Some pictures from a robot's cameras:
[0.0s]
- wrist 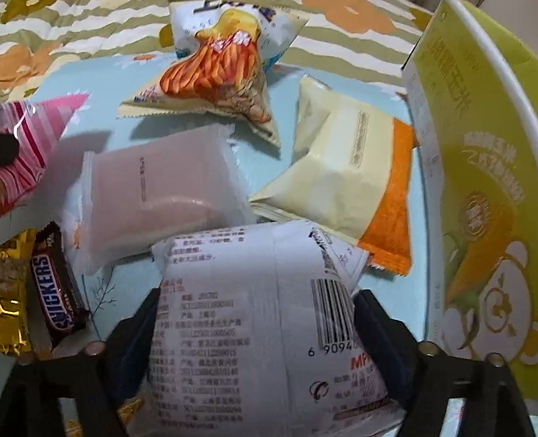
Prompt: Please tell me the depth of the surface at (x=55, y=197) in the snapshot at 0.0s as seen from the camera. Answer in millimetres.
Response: about 154 millimetres

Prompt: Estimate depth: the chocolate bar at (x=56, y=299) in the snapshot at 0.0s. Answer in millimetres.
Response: about 118 millimetres

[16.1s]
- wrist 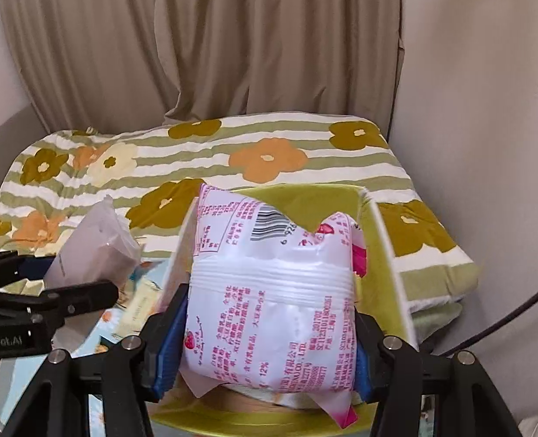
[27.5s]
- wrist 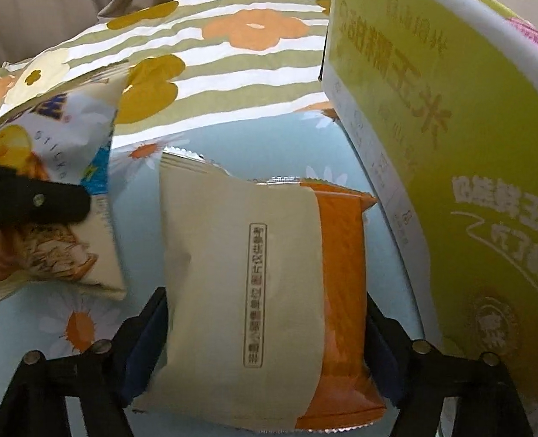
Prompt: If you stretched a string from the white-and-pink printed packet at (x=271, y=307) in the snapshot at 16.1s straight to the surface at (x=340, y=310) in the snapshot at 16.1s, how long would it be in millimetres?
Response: about 23 millimetres

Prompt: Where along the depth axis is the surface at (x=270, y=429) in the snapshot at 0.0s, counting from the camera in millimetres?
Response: about 61 millimetres

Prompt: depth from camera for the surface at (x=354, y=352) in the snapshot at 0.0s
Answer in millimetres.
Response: about 75 millimetres

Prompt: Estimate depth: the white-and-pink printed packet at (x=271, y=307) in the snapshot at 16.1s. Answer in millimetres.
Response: about 80 millimetres

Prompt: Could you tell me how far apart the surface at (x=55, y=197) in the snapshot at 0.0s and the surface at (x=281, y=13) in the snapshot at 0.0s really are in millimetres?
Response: about 222 millimetres

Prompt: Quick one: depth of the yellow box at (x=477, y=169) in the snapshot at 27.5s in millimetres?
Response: about 64 millimetres

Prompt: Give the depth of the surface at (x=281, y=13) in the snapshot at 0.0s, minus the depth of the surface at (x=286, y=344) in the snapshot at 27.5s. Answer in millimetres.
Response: 88 millimetres

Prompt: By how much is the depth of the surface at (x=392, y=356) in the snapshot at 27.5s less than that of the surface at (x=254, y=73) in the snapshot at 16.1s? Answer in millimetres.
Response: 1130 millimetres

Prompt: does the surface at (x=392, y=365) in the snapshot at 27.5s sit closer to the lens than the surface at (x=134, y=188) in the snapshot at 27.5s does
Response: yes

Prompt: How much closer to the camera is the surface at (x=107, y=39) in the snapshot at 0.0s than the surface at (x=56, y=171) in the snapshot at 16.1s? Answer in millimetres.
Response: 544 millimetres

